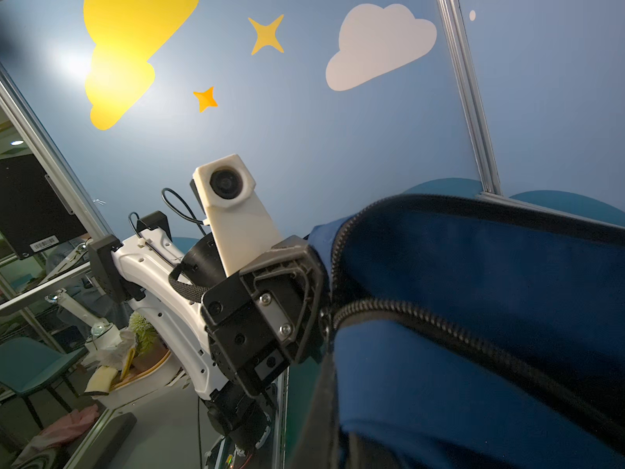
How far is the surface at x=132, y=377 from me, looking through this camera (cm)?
80.8 centimetres

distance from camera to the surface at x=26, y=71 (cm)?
61.1 centimetres

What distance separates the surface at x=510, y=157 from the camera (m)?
0.654 metres

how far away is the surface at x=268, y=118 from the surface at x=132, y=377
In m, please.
0.774 metres

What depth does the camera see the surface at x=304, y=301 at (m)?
0.151 metres

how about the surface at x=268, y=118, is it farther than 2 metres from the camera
nope

